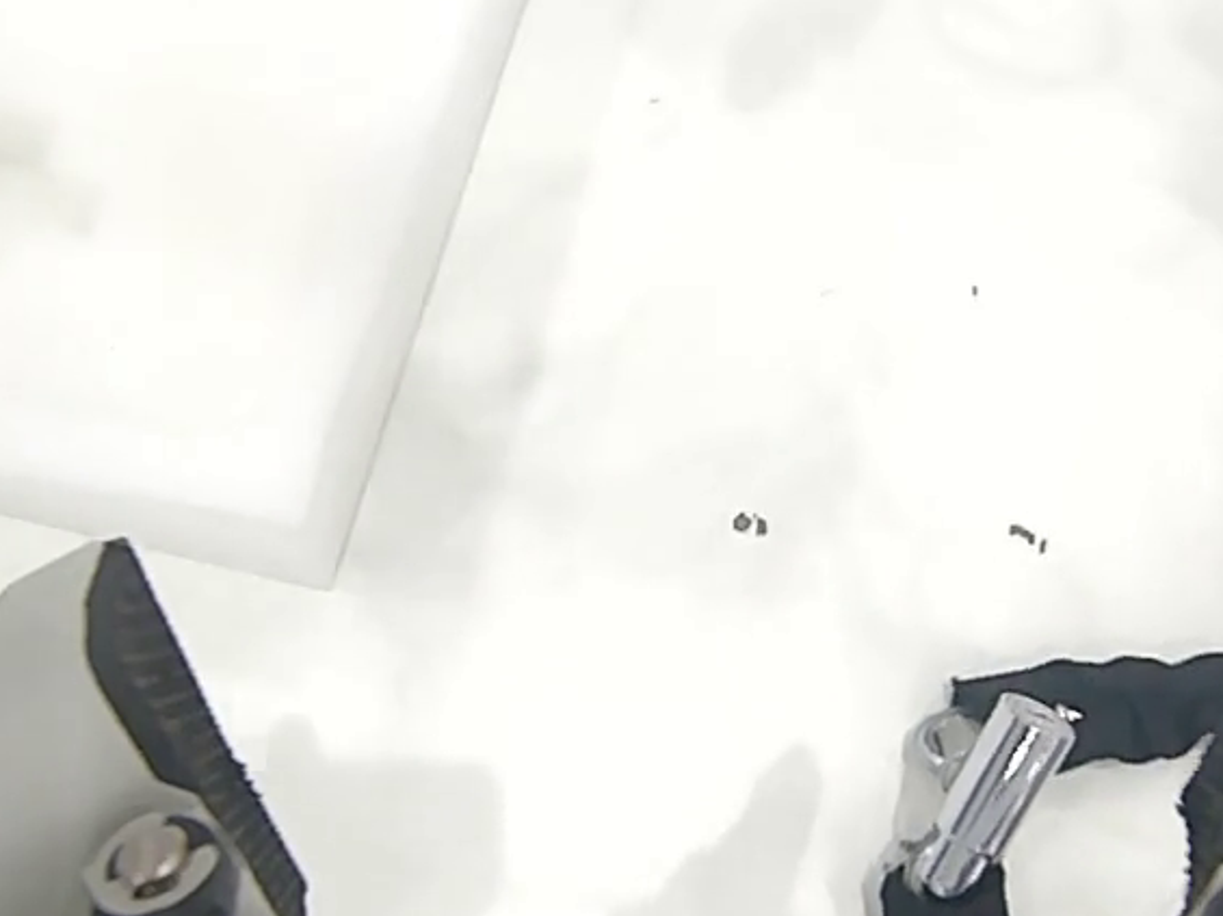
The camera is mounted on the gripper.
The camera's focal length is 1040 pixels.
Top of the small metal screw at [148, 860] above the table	17 cm
